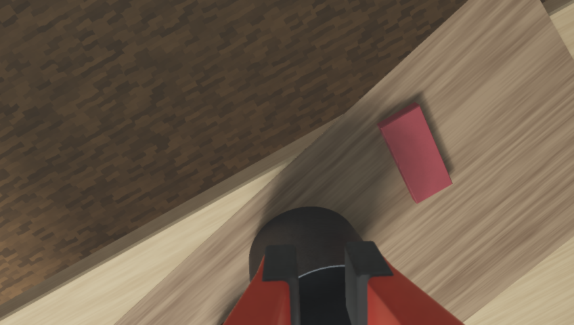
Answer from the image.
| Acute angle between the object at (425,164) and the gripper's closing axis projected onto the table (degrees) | 63 |
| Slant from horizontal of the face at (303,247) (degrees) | 88 |
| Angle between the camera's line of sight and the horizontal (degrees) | 64 |
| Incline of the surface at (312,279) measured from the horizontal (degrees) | 0 |
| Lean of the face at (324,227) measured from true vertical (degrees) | 3 |
